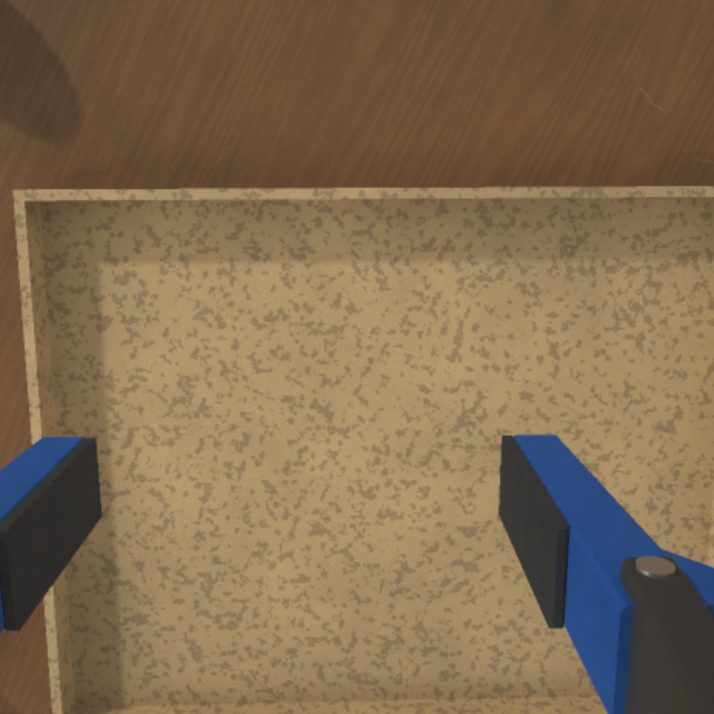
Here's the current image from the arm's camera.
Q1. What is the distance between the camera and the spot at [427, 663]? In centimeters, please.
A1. 27.8 cm

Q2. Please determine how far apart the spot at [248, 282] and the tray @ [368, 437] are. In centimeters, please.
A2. 6.7 cm

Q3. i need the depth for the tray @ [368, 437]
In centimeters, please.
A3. 26.1 cm

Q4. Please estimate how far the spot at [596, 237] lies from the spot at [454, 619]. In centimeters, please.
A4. 14.3 cm

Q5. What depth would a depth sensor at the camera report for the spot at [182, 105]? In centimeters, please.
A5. 24.0 cm

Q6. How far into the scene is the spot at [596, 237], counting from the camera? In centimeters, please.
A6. 25.1 cm

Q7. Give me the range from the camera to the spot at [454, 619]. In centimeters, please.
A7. 27.5 cm

